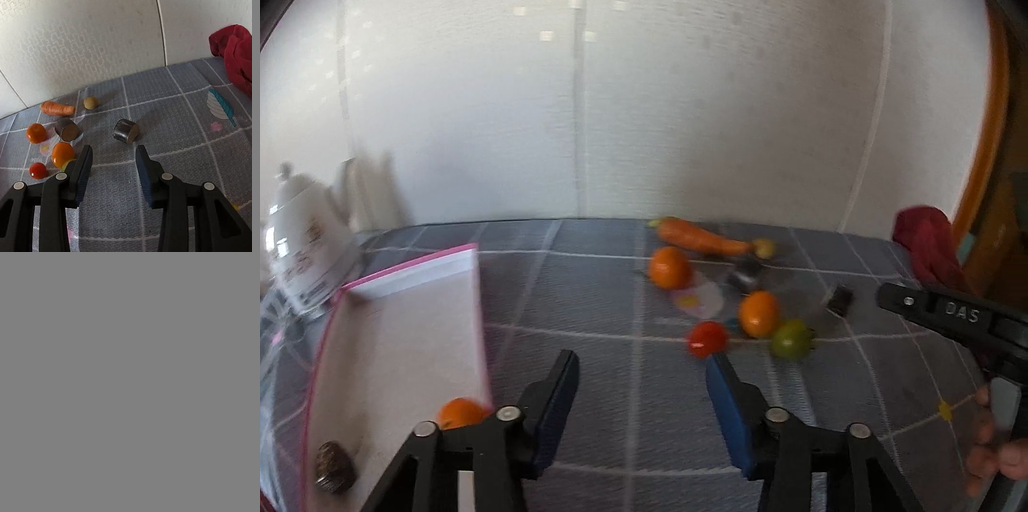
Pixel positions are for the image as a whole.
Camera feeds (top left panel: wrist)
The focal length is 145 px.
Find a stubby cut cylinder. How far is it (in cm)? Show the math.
Location: (126, 133)
Edge pixels: (122, 141), (130, 120)
Apparent size = sqrt((130 - 122)^2 + (141 - 120)^2) = 22 px
Actual size ≈ 3.1 cm
Distance from the camera = focal length * actual size / apparent size = 145 * 3.1 / 22 = 20.4 cm
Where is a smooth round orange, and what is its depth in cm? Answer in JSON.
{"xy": [36, 133], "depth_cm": 24.4}
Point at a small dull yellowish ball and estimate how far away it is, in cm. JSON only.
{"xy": [91, 103], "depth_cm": 27.2}
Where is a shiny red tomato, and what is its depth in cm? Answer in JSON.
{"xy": [38, 170], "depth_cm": 19.4}
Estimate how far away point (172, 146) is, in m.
0.187
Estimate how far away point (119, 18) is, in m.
0.244
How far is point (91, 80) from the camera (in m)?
0.339
